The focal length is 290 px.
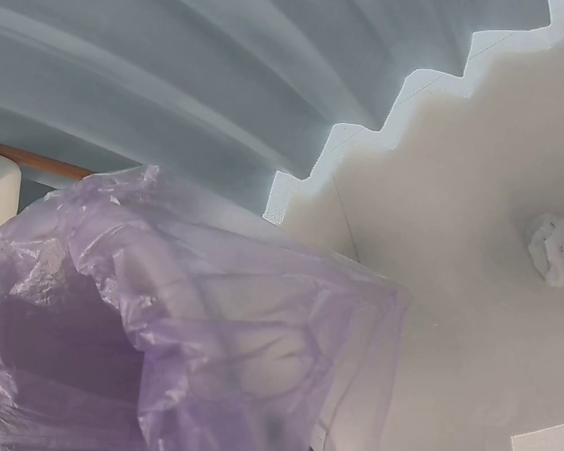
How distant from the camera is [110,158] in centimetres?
60.3

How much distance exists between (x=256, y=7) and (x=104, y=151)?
1.386ft

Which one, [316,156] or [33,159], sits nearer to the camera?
[33,159]

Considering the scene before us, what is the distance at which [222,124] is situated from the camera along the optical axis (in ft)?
1.897

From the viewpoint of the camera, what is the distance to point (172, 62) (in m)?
0.461

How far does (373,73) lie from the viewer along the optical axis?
0.545 metres

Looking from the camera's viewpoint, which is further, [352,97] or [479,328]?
[352,97]

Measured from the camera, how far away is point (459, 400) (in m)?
0.360

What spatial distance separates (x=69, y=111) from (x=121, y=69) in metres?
0.140

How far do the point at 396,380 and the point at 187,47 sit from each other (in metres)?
0.667

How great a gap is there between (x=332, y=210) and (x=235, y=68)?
358 millimetres

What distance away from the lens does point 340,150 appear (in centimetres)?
72.2

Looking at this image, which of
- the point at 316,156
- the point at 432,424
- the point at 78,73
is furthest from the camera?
the point at 316,156

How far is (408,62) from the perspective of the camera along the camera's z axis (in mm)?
587

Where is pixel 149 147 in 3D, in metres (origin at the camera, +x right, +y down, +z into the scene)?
(-0.272, -0.170, 0.584)

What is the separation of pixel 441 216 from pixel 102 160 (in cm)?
70.5

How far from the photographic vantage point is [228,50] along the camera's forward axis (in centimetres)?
50.7

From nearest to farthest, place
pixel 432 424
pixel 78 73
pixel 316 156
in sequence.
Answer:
pixel 432 424, pixel 78 73, pixel 316 156

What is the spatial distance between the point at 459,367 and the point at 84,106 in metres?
0.789

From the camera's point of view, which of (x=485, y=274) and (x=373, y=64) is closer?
(x=485, y=274)

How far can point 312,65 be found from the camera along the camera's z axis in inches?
21.21

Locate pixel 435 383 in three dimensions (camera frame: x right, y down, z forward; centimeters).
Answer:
(24.8, 23.6, 39.4)

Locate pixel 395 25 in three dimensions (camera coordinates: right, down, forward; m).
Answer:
(0.220, -0.389, 0.512)
